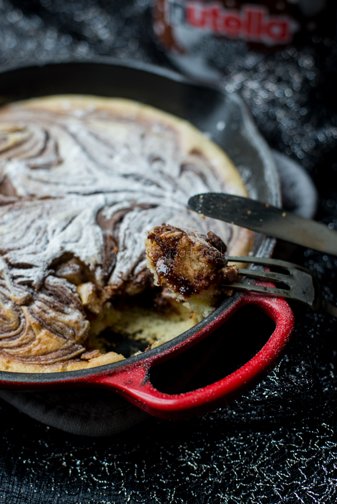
The depth of the spot at 181,191 is 16.5 inches.
Seen from the camera, the slice removed from pancake at 189,265 lies at a depth of 12.6 inches.
The actual distance between the metal fork tine at 266,262 and the slice removed from pancake at 189,265 is close to 1.7 inches.
distance from the spot at 303,407 to the spot at 181,191 is roughly 6.5 inches
The straight-line distance between the spot at 138,252 and the spot at 312,425 is 5.8 inches.
The depth of the metal fork tine at 266,262 is 13.0 inches.
The camera sees the spot at 138,252 at a depth of 14.8 inches.
